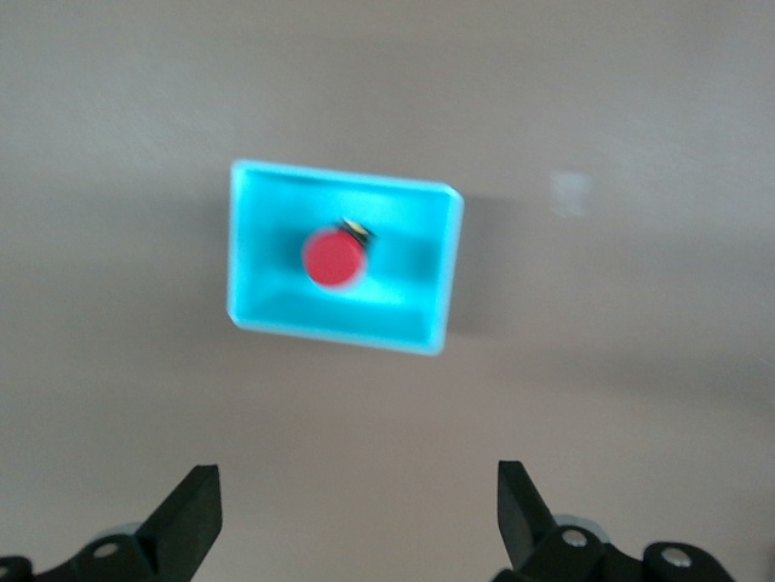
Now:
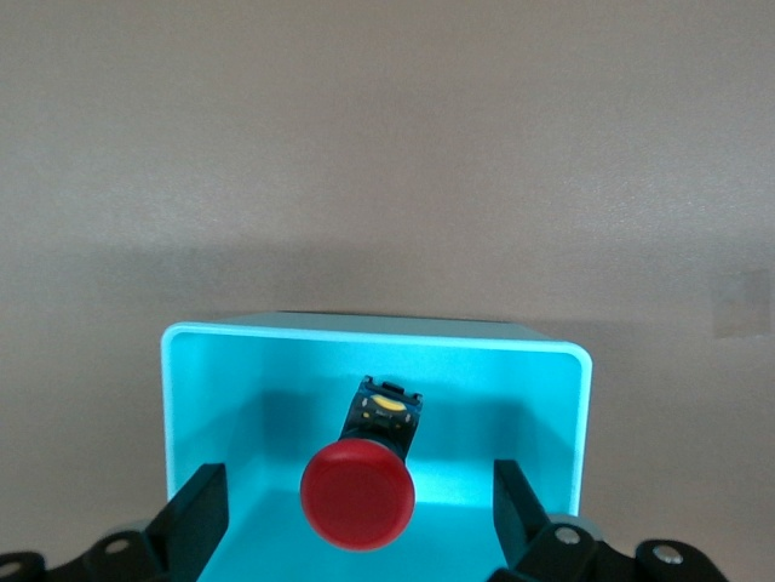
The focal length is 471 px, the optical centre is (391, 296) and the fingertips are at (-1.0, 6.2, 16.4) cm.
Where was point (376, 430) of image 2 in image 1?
[347, 231]
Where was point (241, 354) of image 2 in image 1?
[271, 197]
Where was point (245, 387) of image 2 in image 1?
[272, 219]
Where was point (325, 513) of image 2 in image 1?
[315, 266]
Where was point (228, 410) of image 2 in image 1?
[262, 228]
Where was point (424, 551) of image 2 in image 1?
[372, 318]
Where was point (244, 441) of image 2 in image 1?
[268, 253]
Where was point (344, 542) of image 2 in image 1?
[324, 282]
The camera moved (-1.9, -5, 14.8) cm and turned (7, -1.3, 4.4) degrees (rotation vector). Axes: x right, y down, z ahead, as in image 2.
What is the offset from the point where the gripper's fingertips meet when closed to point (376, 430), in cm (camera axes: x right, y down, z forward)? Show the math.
In image 1: (347, 231)
Lens distortion: small
Without the rotation = (347, 231) rotated by (-7, 1.3, -4.4) degrees = (355, 292)
Parallax in y = 292 - 430 = -138 px
Pixels from centre = 292 - 296 = -4 px
Depth = (focal length * move down - pixels from centre * move ahead) / parallax = (471 * (-5) - (-4) * 14.8) / (-138) = (-2355 - (-59.2)) / (-138) = -2295.8 / (-138) = 16.6 cm
Right of the camera = (x - centre x) * depth / focal length = (376 - 391) * 16.6 / 471 = -0.5 cm
Down from the camera = (y - centre y) * depth / focal length = (430 - 296) * 16.6 / 471 = 4.7 cm
From the fingertips = (right, down, depth) - fingertips = (-0.5, 4.7, 16.6) - (-1.0, 6.2, 16.4) = (0.5, -1.5, 0.2) cm
Between the fingers? maybe
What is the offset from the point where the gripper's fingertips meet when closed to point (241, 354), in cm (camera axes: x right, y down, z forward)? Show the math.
In image 1: (271, 197)
Lens distortion: small
Without the rotation = (271, 197) rotated by (-7, 1.3, -4.4) degrees = (279, 265)
Parallax in y = 265 - 354 = -89 px
Pixels from centre = 265 - 296 = -31 px
Depth = (focal length * move down - pixels from centre * move ahead) / parallax = (471 * (-5) - (-31) * 14.8) / (-89) = (-2355 - (-458.8)) / (-89) = -1896.2 / (-89) = 21.3 cm
Right of the camera = (x - centre x) * depth / focal length = (241 - 391) * 21.3 / 471 = -6.8 cm
Down from the camera = (y - centre y) * depth / focal length = (354 - 296) * 21.3 / 471 = 2.6 cm
From the fingertips = (right, down, depth) - fingertips = (-6.8, 2.6, 21.3) - (-1.0, 6.2, 16.4) = (-5.8, -3.6, 4.9) cm
Between the fingers? no
